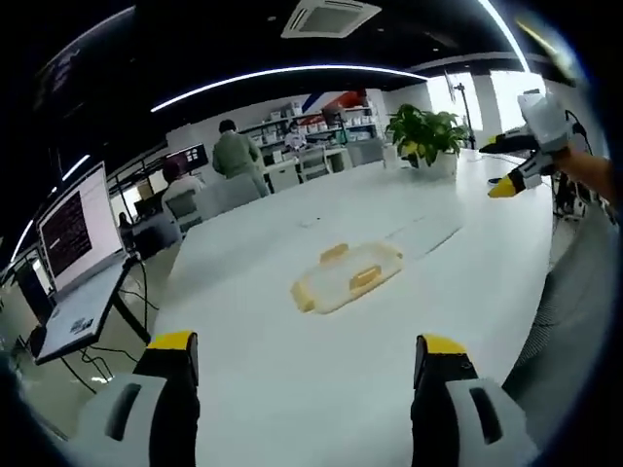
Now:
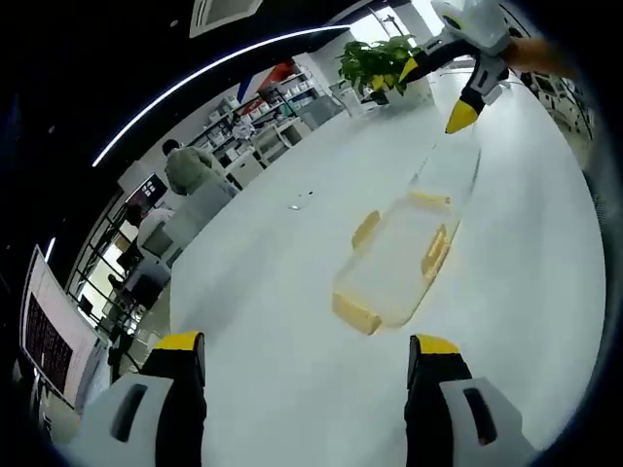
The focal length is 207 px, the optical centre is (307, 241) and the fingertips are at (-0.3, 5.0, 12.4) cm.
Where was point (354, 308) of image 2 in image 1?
[302, 294]
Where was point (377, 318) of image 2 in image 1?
[310, 303]
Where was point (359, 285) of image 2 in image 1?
[312, 283]
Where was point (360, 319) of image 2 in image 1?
[302, 301]
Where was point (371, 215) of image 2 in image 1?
[341, 245]
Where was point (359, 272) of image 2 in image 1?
[317, 277]
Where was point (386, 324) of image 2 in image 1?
[316, 310]
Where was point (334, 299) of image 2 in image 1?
[294, 284]
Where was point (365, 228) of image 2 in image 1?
[334, 252]
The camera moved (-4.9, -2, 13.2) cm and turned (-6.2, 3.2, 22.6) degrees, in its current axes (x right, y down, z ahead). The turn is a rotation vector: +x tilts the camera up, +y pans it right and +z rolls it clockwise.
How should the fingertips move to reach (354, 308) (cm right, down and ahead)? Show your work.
Same point in image 1: (302, 294)
Lens distortion: small
Corrected for the turn = (302, 294) rotated by (6.2, -3.2, -22.6) degrees = (307, 271)
Shift in x = 307 - 354 = -47 px
Pixels from centre = 307 - 307 = 0 px
Depth = (focal length × move right - pixels from centre × move ahead) / shift = (207 × (-4.9) - 0 × 13.2) / (-47) = (-1014.3 - 0) / (-47) = -1014.3 / (-47) = 21.6 cm
Right of the camera ≈ 5.2 cm
Down from the camera ≈ 7.5 cm
From the fingertips = (right, down, depth) - fingertips = (5.2, 7.5, 21.6) - (-0.3, 5.0, 12.4) = (5.5, 2.5, 9.2) cm
Between the fingers? no
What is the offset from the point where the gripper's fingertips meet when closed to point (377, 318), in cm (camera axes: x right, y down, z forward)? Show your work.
Same point in image 1: (310, 303)
Lens distortion: small
Corrected for the turn = (310, 303) rotated by (6.2, -3.2, -22.6) degrees = (317, 276)
Shift in x = 317 - 377 = -60 px
Pixels from centre = 317 - 307 = 10 px
Depth = (focal length × move right - pixels from centre × move ahead) / shift = (207 × (-4.9) - 10 × 13.2) / (-60) = (-1014.3 - 132) / (-60) = -1146.3 / (-60) = 19.1 cm
Right of the camera ≈ 7.0 cm
Down from the camera ≈ 7.9 cm
From the fingertips = (right, down, depth) - fingertips = (7.0, 7.9, 19.1) - (-0.3, 5.0, 12.4) = (7.3, 2.9, 6.7) cm
Between the fingers? no
